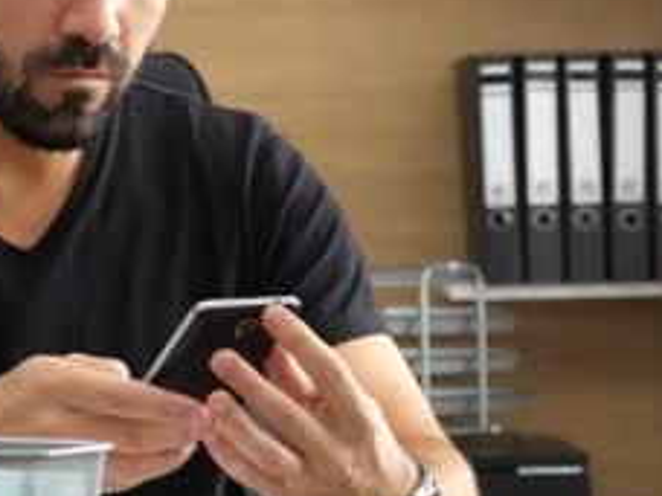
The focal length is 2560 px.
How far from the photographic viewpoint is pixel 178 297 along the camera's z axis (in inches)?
78.7

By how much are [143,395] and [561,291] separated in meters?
2.26

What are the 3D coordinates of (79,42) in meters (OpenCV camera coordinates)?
(-0.19, -0.16, 1.93)

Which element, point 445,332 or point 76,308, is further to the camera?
point 445,332

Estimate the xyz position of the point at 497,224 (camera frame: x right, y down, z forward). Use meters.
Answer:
(0.24, -0.03, 3.71)

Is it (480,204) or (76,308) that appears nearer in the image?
(76,308)

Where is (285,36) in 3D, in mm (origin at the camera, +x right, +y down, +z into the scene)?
(-69, -326, 3932)

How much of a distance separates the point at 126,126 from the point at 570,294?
5.68 feet

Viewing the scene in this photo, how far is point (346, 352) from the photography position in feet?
6.48

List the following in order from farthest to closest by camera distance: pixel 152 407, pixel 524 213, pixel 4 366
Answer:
pixel 524 213 > pixel 4 366 > pixel 152 407

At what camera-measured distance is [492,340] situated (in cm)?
394

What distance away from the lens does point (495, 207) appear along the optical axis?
3.70 meters

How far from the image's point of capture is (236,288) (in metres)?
2.04

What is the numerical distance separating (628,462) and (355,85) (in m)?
0.72

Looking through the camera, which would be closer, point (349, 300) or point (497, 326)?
point (349, 300)

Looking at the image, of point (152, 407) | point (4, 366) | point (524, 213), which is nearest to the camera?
point (152, 407)

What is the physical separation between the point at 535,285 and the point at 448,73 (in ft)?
1.31

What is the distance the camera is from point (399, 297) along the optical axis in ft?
12.9

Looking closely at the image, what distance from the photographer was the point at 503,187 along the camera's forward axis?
3.69m

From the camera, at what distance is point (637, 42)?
12.9 ft

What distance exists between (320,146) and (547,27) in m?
0.39

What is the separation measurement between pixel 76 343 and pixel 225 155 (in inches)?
8.8

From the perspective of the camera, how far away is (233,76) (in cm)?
393
